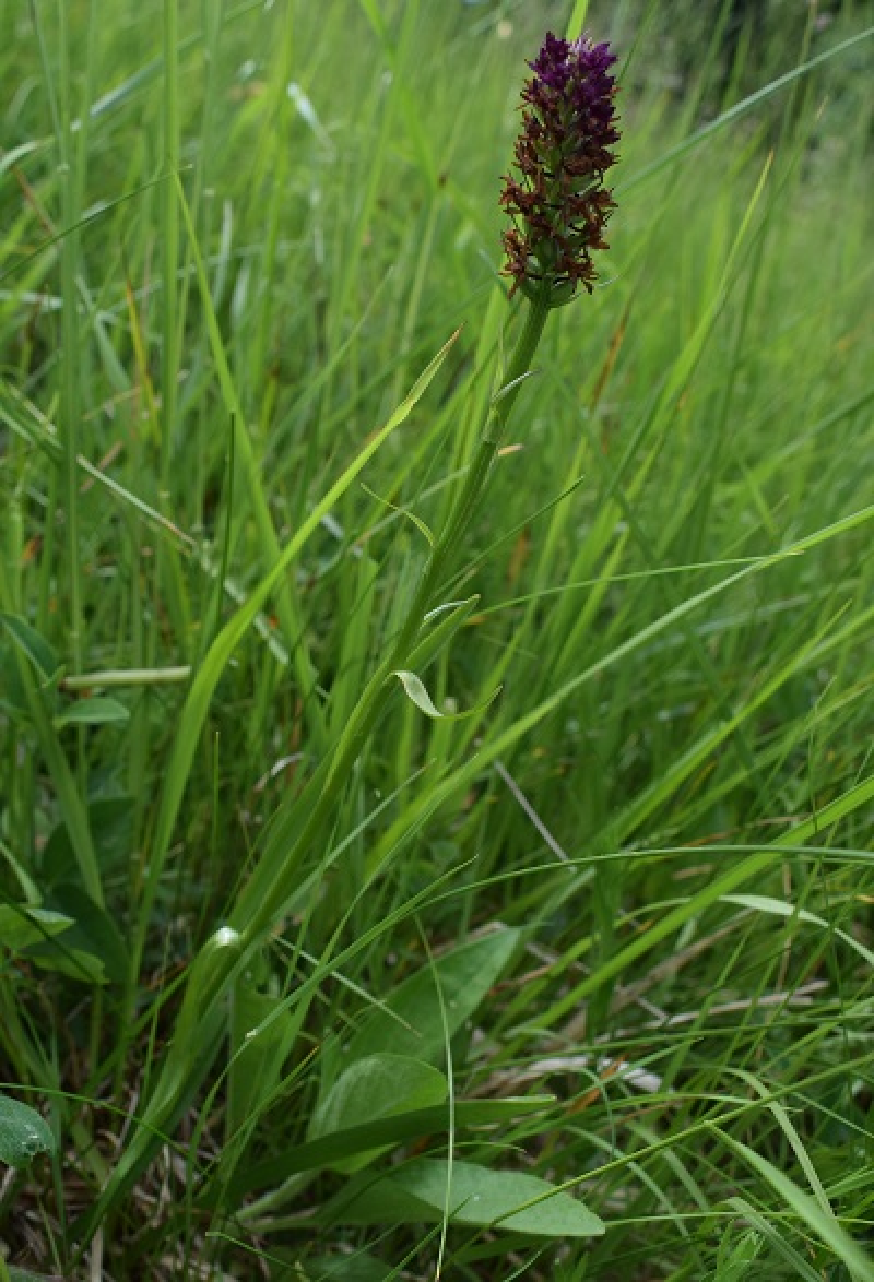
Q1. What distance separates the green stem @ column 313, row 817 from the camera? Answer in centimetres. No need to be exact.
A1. 37 cm

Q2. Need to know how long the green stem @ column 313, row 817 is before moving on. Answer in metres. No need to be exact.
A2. 0.19 m

